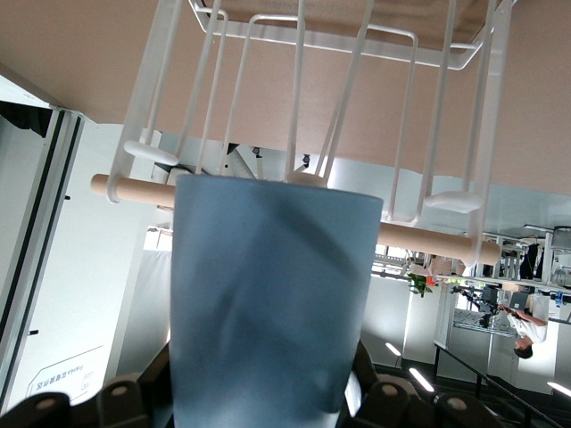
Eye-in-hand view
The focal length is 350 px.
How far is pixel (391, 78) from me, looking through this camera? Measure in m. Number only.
0.340
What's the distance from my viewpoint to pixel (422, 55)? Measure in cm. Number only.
28.5
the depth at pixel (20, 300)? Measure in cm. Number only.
59.9
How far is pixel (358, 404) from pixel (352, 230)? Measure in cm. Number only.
6.0
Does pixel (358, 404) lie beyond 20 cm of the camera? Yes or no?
no
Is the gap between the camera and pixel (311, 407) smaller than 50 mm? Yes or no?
no
